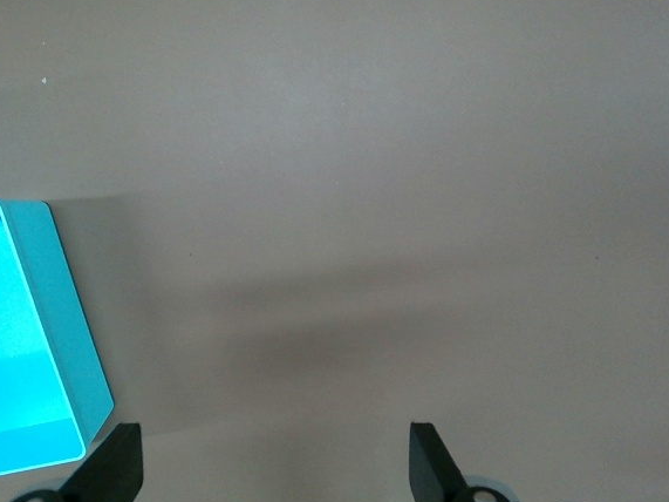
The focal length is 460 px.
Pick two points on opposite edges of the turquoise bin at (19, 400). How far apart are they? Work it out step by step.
Actual span ≈ 32.8 cm
Opposite edges: (20, 201), (20, 470)
Span in the image = 470 − 201 = 269 px
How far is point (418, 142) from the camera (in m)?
0.557
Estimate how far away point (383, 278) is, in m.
0.593
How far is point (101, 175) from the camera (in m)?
0.573
